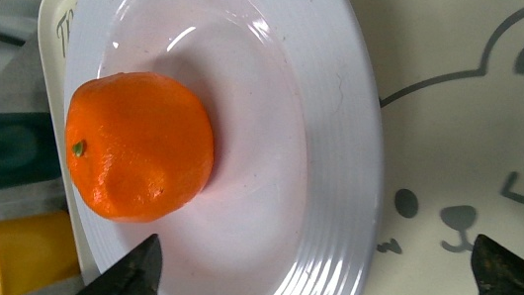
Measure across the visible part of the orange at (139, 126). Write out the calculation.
Physical size ~ 6.8 cm
Edge pixels: (139, 72), (139, 221)
Size in pixels = 221 - 72 = 149 px
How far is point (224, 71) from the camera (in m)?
0.19
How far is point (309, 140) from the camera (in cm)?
13.4
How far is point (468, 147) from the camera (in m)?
0.12
